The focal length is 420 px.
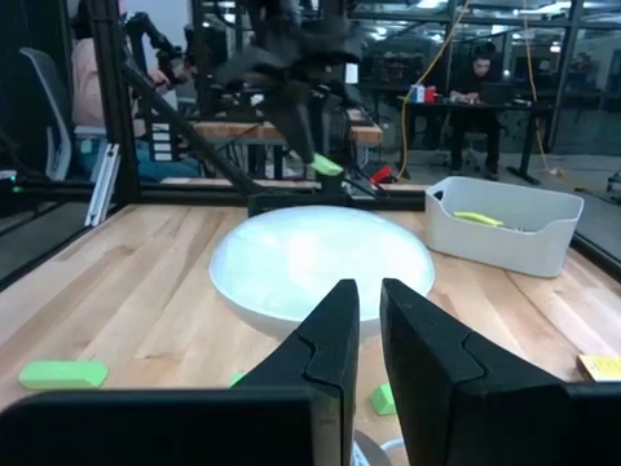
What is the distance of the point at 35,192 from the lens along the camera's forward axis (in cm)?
79.4

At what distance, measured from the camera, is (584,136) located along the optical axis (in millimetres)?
3928

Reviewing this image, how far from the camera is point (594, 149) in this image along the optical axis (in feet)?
12.918

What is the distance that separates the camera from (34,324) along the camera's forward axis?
419mm

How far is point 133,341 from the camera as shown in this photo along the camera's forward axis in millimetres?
395

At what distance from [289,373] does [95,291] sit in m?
0.480

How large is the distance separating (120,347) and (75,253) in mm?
247

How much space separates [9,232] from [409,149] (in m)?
3.286

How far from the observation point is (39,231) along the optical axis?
298.1 cm

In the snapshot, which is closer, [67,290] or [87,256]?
[67,290]

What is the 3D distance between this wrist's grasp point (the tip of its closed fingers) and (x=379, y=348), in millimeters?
295

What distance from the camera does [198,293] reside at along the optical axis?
0.479 m

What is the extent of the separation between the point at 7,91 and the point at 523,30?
3987 millimetres

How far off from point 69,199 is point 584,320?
2.727 ft

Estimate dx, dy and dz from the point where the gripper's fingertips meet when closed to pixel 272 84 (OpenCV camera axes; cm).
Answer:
(-5.3, -15.8, 29.2)

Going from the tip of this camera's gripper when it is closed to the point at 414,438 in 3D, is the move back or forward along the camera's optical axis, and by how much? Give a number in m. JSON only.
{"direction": "back", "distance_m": 0.029}

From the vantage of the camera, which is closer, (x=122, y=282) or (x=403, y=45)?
(x=122, y=282)

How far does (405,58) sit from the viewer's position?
366.2 centimetres

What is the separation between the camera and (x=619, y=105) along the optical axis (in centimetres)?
375.1

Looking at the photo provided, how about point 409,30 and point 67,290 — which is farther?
point 409,30

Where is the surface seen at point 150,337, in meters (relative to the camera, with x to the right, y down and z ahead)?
(-0.148, 0.097, 0.401)

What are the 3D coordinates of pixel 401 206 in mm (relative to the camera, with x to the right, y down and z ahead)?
(168, -48, 762)

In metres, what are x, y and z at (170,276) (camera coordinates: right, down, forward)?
(-0.167, 0.052, 0.516)

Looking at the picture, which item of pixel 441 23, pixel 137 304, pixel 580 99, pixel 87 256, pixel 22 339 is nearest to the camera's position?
pixel 22 339

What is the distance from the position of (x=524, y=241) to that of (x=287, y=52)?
35.7 centimetres

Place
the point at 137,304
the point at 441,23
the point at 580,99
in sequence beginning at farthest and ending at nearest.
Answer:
the point at 580,99
the point at 441,23
the point at 137,304

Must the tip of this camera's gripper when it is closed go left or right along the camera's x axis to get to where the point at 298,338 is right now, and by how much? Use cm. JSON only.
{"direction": "left", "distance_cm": 2.0}
